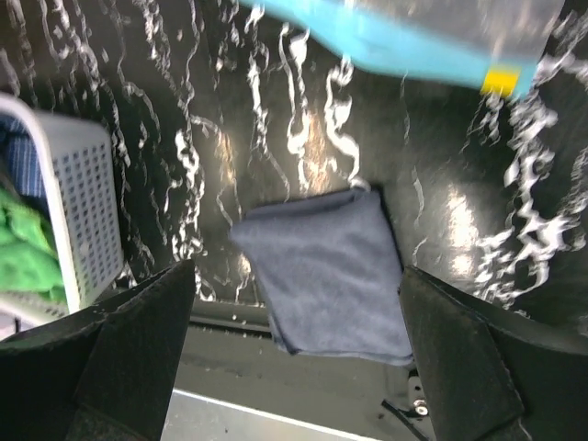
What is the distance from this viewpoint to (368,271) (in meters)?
0.310

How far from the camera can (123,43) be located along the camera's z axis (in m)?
0.361

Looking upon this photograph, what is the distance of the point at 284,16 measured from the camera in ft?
0.954

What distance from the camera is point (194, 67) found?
13.37 inches

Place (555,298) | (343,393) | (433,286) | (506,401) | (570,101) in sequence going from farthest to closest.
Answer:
(343,393)
(555,298)
(570,101)
(433,286)
(506,401)

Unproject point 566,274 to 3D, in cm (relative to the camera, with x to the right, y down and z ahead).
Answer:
(20.8, 3.9, 27.5)

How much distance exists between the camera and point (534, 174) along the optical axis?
0.260 meters

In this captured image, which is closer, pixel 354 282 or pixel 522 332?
pixel 522 332

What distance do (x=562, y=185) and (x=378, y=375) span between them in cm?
24.8

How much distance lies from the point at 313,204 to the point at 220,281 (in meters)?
0.168

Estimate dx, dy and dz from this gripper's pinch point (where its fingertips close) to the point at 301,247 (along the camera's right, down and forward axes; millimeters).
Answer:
(6, 2, 184)

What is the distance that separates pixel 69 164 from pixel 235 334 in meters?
0.261

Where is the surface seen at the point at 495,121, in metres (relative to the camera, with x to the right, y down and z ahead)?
(0.143, -0.074, 0.258)

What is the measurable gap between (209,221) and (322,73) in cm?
20.0

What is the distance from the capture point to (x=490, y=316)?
0.089 m

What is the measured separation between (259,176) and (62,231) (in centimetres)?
19.4

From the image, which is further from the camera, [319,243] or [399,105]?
[319,243]

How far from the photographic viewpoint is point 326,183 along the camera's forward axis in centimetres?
32.8

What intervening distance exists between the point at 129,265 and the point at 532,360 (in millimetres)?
498

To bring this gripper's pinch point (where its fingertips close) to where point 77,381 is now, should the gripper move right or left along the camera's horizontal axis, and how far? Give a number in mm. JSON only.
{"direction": "left", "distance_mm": 43}

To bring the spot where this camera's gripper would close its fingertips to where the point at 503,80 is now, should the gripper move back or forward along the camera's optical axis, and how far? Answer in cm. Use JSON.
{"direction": "forward", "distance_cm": 2.8}

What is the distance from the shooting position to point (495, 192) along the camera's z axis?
27.5cm

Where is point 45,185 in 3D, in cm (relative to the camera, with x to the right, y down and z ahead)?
(-22.7, -3.5, 32.1)

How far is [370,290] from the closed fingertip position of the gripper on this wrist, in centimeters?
18.7

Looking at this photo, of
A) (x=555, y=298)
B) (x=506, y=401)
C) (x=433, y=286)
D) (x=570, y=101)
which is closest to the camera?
(x=506, y=401)

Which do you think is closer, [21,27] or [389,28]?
[389,28]

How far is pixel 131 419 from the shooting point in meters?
0.094
